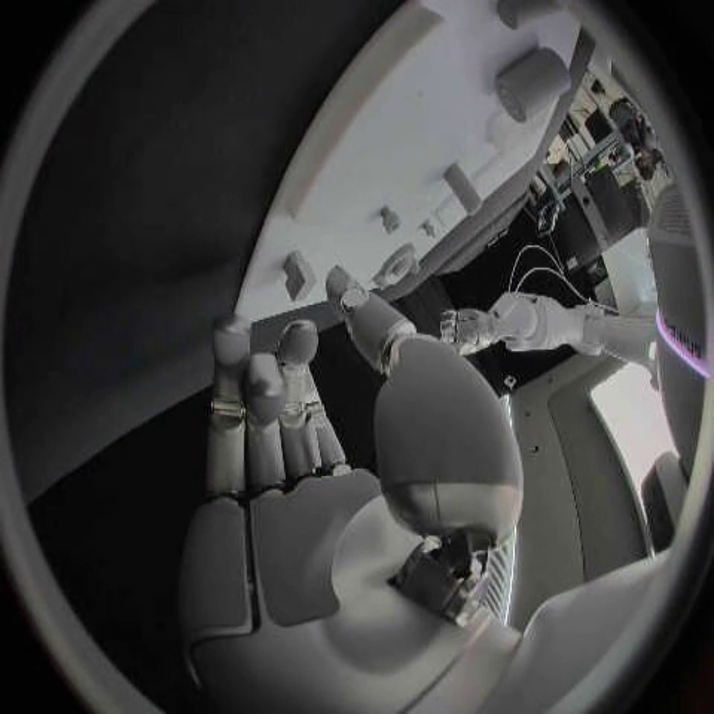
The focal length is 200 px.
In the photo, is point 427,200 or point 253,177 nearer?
point 253,177

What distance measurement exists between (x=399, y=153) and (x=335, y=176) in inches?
1.54

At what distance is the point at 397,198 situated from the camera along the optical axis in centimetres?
12.4

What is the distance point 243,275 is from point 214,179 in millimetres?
68

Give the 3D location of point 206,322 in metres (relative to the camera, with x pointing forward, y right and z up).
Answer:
(0.131, -0.113, 0.021)

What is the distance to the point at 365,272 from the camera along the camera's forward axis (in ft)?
0.841

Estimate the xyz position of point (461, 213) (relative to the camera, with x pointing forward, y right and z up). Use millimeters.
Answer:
(267, 180, 185)

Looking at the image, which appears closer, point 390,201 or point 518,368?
point 390,201

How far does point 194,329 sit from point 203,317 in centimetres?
1.3

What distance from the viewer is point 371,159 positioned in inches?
3.16

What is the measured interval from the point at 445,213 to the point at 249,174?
0.788 ft

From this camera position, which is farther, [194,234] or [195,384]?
[195,384]

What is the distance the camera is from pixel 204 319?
5.01 inches

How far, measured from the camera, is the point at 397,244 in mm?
240

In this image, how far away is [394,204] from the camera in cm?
12.9

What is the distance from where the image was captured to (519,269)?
5.791ft

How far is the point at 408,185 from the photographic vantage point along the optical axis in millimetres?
115

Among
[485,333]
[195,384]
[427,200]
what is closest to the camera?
[427,200]

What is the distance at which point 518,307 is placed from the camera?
29.1cm

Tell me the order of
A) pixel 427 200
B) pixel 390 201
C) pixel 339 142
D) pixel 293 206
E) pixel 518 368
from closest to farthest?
pixel 339 142 → pixel 293 206 → pixel 390 201 → pixel 427 200 → pixel 518 368

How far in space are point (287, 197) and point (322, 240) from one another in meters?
0.051

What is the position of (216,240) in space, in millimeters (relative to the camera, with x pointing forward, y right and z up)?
(86, -72, 49)

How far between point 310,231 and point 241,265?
0.158 ft
